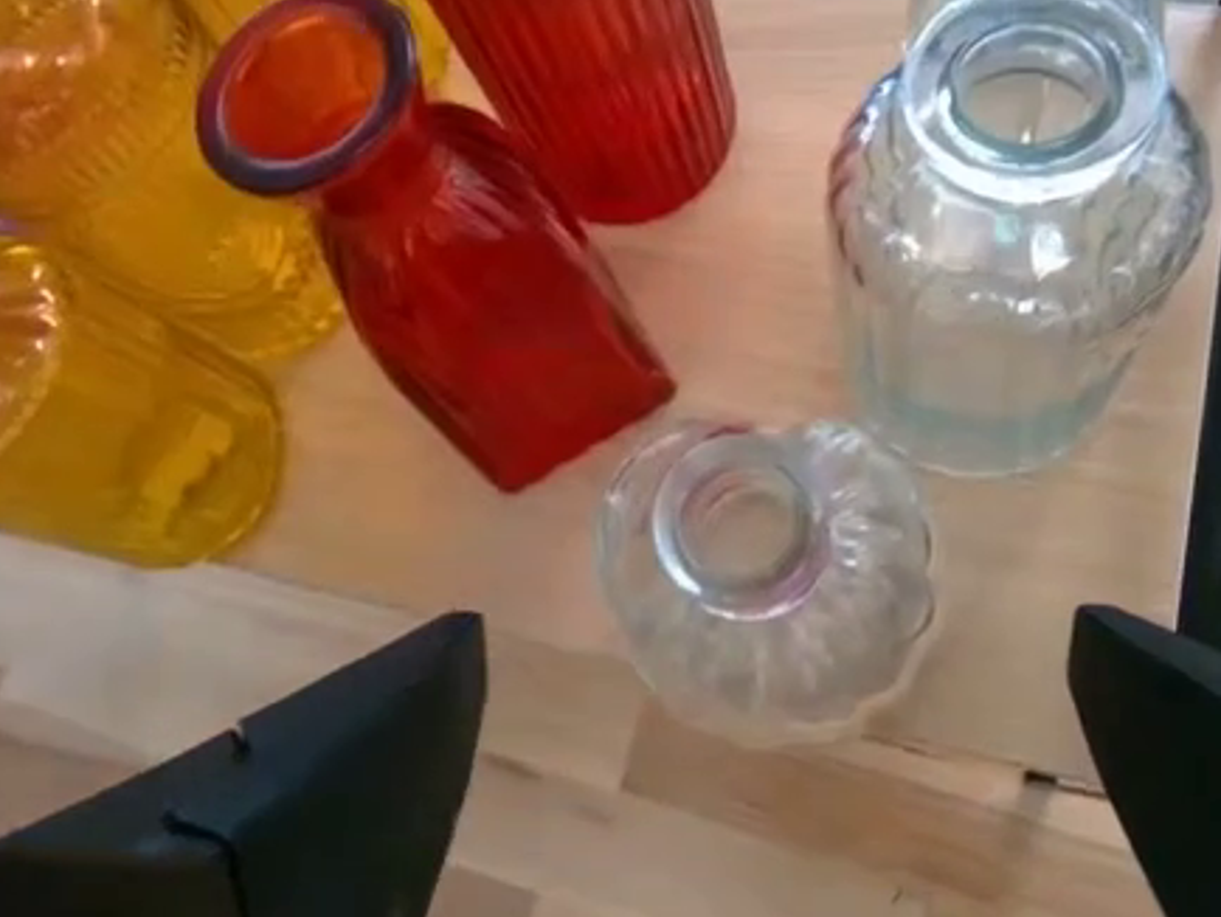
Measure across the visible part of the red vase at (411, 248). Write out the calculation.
True size ≈ 4.3 cm
Edges: (346, 303), (521, 157)
Size in pixels = √((521 − 346)² + (303 − 157)²) = 228 px
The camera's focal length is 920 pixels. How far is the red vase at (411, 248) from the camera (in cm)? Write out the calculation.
Distance from the camera = focal length × true size ÷ size in pixels = 920 × 4.3 ÷ 228 = 17.4 cm
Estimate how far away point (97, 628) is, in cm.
41.7
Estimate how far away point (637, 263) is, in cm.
24.2
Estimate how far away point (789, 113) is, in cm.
24.5
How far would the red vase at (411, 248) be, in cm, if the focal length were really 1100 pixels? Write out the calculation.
Distance from the camera = focal length × true size ÷ size in pixels = 1100 × 4.3 ÷ 228 = 20.7 cm
